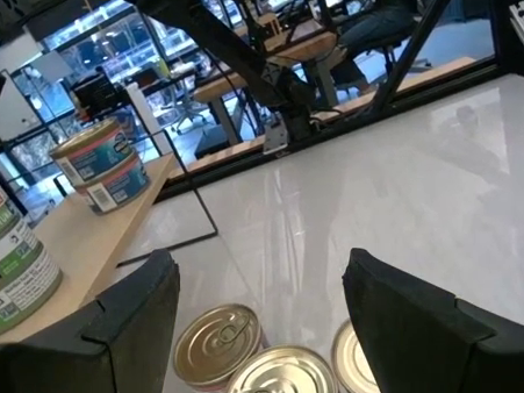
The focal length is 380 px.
Using the gripper's own axes, the move from the fingertips to the gold-lidded tin near column 352, row 369 is 8 cm right, 14 cm down and 11 cm forward.
The left/right gap between the gripper fingers and the gold lid near column 285, row 380 measures 3 cm right.
Distance from the claw tips to the blue-labelled tin near column 88, row 155 is estimated at 33 cm.
Only counting the approach direction, the gold lid near column 285, row 380 is forward of the fingertip plane by 11 cm.
